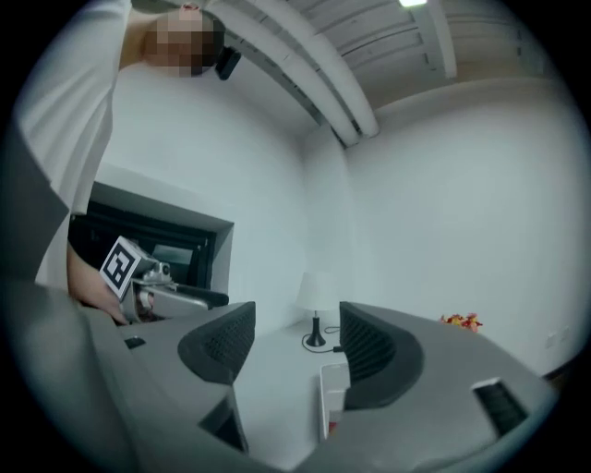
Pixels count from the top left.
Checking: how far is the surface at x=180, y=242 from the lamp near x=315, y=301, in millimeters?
809mm.
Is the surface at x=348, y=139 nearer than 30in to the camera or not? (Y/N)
N.
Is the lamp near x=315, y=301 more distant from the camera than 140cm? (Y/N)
N.
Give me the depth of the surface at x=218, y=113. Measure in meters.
0.703m.
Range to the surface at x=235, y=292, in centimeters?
60.8cm.
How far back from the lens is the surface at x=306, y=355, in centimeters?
47.9cm.
